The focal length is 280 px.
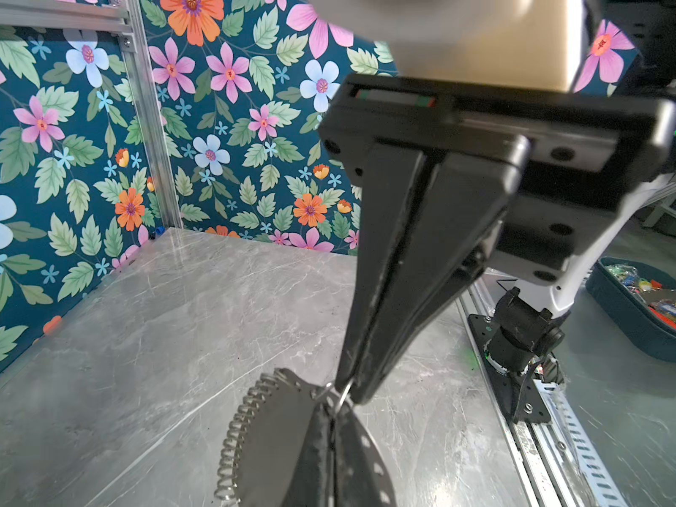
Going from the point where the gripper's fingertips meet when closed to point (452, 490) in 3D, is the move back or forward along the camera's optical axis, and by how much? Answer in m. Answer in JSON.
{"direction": "forward", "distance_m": 0.260}

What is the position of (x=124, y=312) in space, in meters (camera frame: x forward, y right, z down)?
(0.493, -0.378, 0.097)

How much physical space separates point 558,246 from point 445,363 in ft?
1.457

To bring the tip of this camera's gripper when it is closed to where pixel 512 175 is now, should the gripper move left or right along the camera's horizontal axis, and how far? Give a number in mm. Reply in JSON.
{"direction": "right", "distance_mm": 51}

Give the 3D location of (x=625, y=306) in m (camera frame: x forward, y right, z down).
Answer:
(0.616, 0.618, 0.108)

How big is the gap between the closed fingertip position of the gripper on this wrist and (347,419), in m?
0.014

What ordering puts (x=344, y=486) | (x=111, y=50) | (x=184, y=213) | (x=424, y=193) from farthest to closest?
(x=184, y=213), (x=111, y=50), (x=424, y=193), (x=344, y=486)

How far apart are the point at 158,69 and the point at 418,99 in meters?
0.707

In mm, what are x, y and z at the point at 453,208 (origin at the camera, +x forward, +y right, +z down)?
(85, 34, -12)

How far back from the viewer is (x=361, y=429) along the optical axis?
79 millimetres

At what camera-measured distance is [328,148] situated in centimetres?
12.1

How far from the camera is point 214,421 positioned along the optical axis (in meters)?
0.377

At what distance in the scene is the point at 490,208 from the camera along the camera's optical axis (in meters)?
0.081

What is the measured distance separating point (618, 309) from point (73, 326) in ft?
3.507

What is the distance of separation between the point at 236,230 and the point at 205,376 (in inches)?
17.31

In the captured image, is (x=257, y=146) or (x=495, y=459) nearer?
(x=495, y=459)

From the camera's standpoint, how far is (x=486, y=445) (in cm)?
40.1

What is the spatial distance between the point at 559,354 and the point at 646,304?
0.280 meters

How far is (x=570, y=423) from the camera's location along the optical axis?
0.438m

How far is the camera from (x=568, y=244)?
0.107 metres

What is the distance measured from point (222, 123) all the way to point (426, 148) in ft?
2.188

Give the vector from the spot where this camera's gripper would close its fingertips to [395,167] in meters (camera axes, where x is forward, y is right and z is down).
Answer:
(0.002, 0.021, -0.079)

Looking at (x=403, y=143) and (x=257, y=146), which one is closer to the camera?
(x=403, y=143)

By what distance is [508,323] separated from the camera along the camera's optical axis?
0.445m

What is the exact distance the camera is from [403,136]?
9.7 centimetres

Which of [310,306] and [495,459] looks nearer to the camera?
[495,459]

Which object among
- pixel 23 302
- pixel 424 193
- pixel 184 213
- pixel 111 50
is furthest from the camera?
pixel 184 213
